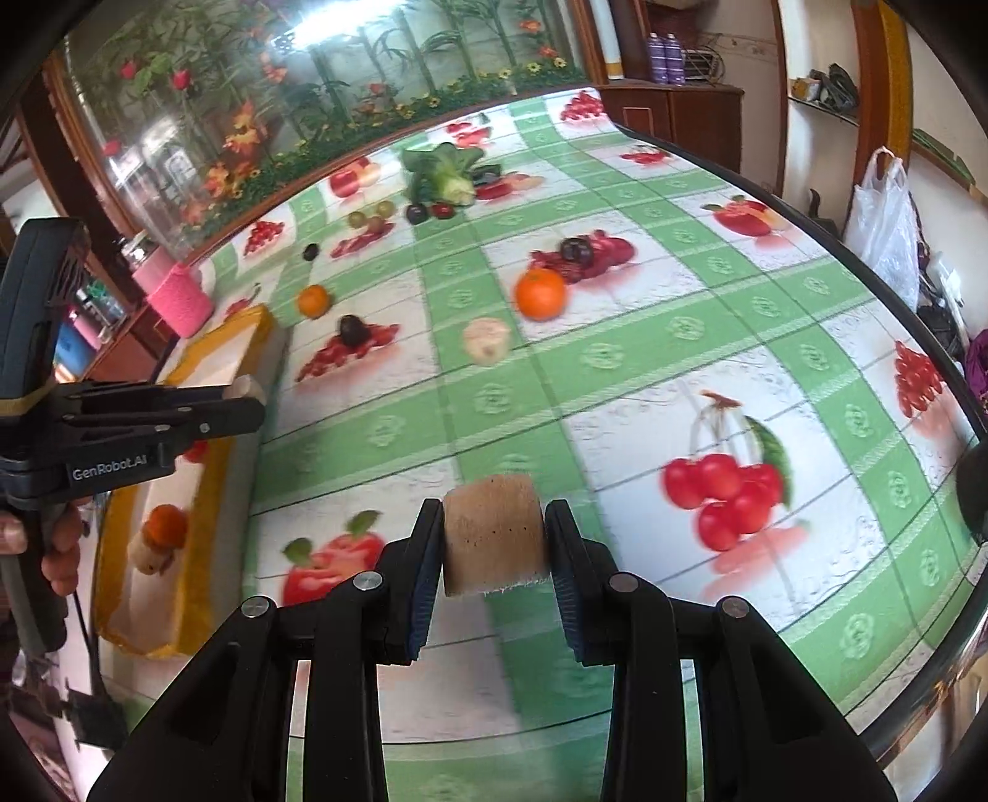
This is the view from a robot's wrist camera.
foreground pick, the beige chunk at pixel <495, 541> vs the orange at pixel <540, 290>:
beige chunk
the orange at pixel <540, 290> real width (centimeters):
3.3
the beige chunk at pixel <495, 541> width estimate (centimeters):
2.7
